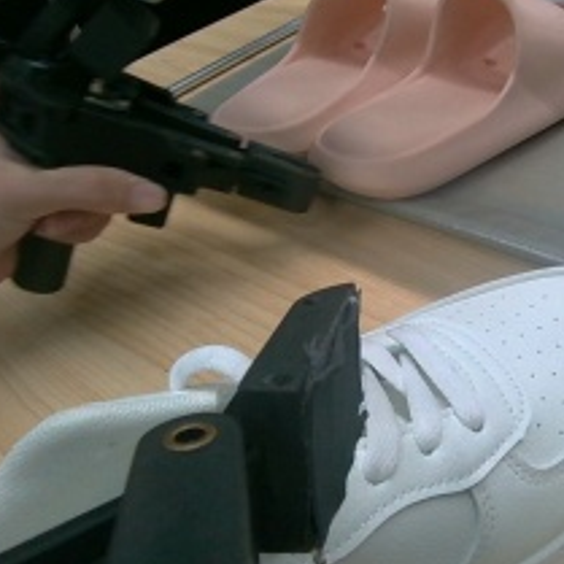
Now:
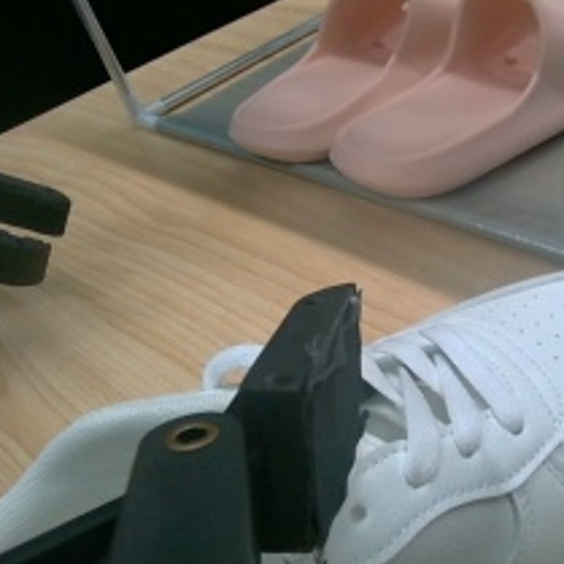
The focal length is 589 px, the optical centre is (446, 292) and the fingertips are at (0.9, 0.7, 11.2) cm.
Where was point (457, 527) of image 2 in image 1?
[415, 523]
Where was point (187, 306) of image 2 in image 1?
[166, 308]
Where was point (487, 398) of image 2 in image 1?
[449, 396]
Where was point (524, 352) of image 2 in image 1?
[488, 351]
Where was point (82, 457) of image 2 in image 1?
[49, 457]
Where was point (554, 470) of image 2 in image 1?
[514, 467]
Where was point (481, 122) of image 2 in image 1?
[459, 123]
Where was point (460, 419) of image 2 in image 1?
[421, 417]
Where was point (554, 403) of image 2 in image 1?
[515, 401]
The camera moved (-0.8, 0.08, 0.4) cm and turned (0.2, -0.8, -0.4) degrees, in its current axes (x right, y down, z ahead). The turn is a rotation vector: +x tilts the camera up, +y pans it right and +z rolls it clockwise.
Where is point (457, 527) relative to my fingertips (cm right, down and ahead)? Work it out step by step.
Same point in image 1: (415, 523)
Lens distortion: small
Without the rotation = (415, 523) rotated by (-0.2, 0.8, 0.4) degrees = (422, 525)
Parallax in x = 422 − 457 = -35 px
Pixels from centre = 422 − 446 = -24 px
Depth = (focal length × move right − pixels from centre × move ahead) / parallax = (589 × (-0.8) − (-24) × 0.4) / (-35) = (-471.2 − (-9.6)) / (-35) = -461.6 / (-35) = 13.2 cm
Right of the camera = (x − centre x) × depth / focal length = (457 − 446) × 13.2 / 589 = 0.2 cm
Down from the camera = (y − centre y) × depth / focal length = (527 − 292) × 13.2 / 589 = 5.3 cm
Offset = (right, down, depth) − fingertips = (0.2, 5.3, 13.2) − (0.9, 0.7, 11.2) = (-0.7, 4.6, 2.0) cm
Would the fingertips close on that exact spot? no
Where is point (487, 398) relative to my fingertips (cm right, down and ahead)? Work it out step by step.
Same point in image 1: (449, 396)
Lens distortion: small
Without the rotation = (449, 396) rotated by (-0.2, 0.8, 0.4) degrees = (456, 398)
Parallax in x = 456 − 487 = -31 px
Pixels from centre = 456 − 446 = 10 px
Depth = (focal length × move right − pixels from centre × move ahead) / parallax = (589 × (-0.8) − 10 × 0.4) / (-31) = (-471.2 − 4) / (-31) = -475.2 / (-31) = 15.3 cm
Right of the camera = (x − centre x) × depth / focal length = (487 − 446) × 15.3 / 589 = 1.1 cm
Down from the camera = (y − centre y) × depth / focal length = (398 − 292) × 15.3 / 589 = 2.8 cm
Offset = (right, down, depth) − fingertips = (1.1, 2.8, 15.3) − (0.9, 0.7, 11.2) = (0.2, 2.1, 4.1) cm
Would the fingertips close on that exact spot? no
